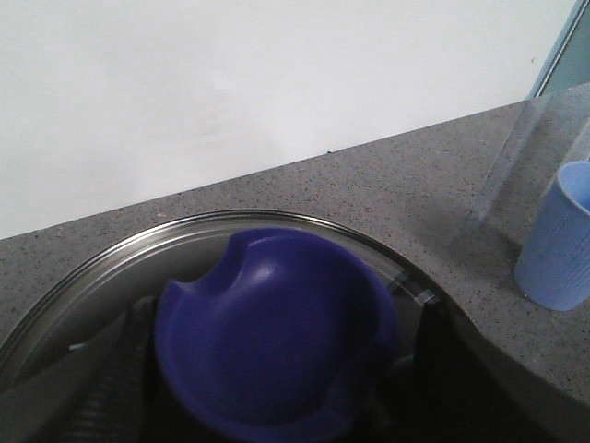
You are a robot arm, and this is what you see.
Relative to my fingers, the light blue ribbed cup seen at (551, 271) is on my right.
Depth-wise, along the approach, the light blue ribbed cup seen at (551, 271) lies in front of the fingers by 21.6 cm.
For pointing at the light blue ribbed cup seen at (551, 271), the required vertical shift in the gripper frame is down.
